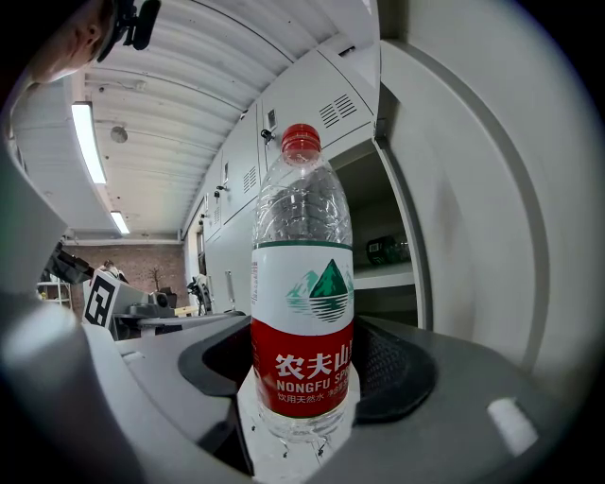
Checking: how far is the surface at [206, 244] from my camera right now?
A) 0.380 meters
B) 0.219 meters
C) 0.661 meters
C
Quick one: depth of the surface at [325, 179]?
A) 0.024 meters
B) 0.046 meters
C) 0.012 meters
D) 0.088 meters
D
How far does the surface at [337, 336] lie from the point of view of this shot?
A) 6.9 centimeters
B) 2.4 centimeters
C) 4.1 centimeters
A
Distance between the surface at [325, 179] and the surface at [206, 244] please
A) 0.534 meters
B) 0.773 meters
B
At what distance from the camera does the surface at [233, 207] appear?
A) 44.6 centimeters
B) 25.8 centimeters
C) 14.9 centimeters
A
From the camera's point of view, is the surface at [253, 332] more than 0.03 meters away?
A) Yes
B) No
A
